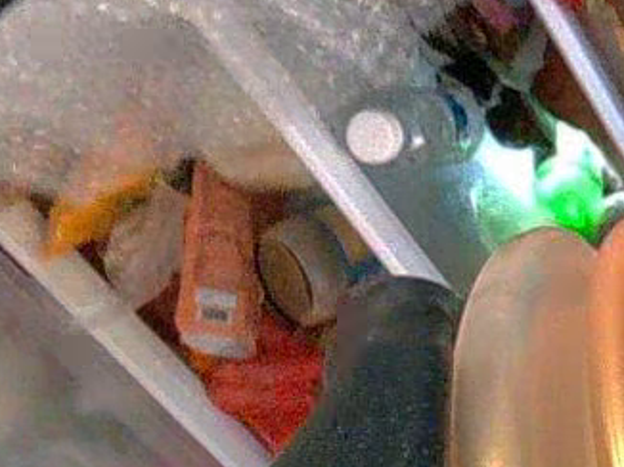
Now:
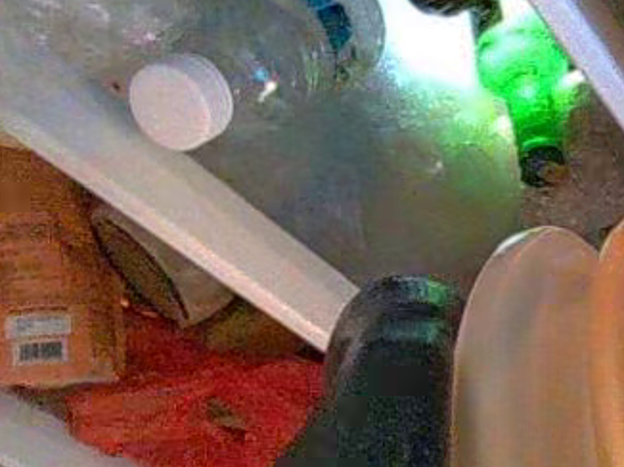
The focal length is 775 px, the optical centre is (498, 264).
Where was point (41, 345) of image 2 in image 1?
[215, 311]
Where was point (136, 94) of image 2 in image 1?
[353, 127]
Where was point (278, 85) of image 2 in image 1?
[424, 140]
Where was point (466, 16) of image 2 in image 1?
[530, 152]
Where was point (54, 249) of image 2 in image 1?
[234, 252]
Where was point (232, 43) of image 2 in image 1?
[405, 112]
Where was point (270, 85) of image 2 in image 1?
[420, 139]
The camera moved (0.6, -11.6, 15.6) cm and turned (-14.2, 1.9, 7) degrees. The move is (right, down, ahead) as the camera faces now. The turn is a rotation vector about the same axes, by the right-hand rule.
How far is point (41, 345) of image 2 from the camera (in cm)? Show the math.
Same point in image 1: (215, 311)
Lens distortion: small
With the camera's turn undone = (215, 311) rotated by (14.2, -1.9, -7) degrees = (178, 154)
Parallax in y = 154 - 345 = -191 px
Pixels from centre = 154 - 264 = -110 px
Depth = (focal length * move down - pixels from centre * move ahead) / parallax = (775 * (-11.6) - (-110) * 15.6) / (-191) = (-8990 - (-1716)) / (-191) = -7274 / (-191) = 38.1 cm
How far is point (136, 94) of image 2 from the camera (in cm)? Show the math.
Same point in image 1: (353, 127)
Lens distortion: small
With the camera's turn undone = (353, 127) rotated by (14.2, -1.9, -7) degrees = (285, -63)
Parallax in y = -63 - 94 = -157 px
Pixels from centre = -63 - 264 = -327 px
Depth = (focal length * move down - pixels from centre * move ahead) / parallax = (775 * (-11.6) - (-327) * 15.6) / (-157) = (-8990 - (-5101.2)) / (-157) = -3888.8 / (-157) = 24.8 cm
